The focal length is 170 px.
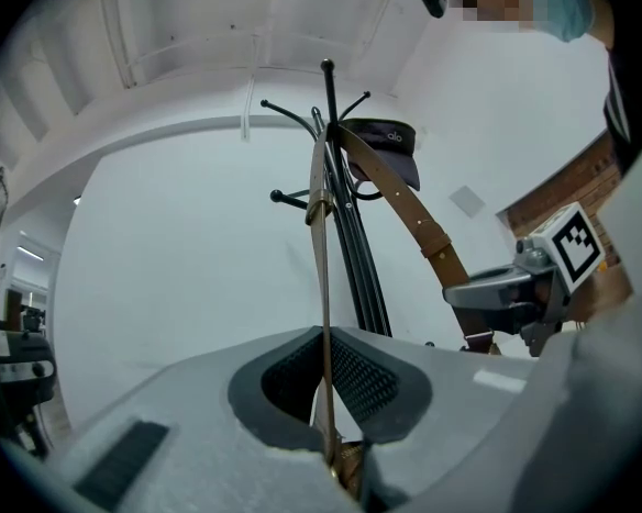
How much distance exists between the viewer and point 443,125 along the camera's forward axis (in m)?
0.919

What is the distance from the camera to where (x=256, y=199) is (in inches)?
23.16

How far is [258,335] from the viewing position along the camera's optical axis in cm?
44.3

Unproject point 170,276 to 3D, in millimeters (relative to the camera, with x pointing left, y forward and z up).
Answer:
(485, 433, -70)

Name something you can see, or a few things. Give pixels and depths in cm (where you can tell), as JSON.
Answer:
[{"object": "rack", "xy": [352, 243], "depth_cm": 28.0}, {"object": "thin strap", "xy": [322, 277]}]

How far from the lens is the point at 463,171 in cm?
88.3

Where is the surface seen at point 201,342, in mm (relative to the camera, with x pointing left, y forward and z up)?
(346, 398, -253)

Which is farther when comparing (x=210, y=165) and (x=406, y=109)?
(x=406, y=109)

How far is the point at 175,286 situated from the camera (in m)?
0.428

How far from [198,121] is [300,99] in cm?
67.2

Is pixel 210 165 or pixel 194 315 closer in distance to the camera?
pixel 194 315

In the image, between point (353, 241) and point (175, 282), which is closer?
point (353, 241)

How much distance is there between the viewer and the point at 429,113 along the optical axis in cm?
99.5

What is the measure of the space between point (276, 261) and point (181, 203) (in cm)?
45.0

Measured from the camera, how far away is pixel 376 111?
3.359 ft

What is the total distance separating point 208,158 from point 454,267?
93.0 centimetres

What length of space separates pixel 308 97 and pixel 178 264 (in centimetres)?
128.9

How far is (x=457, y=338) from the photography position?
1.878 feet
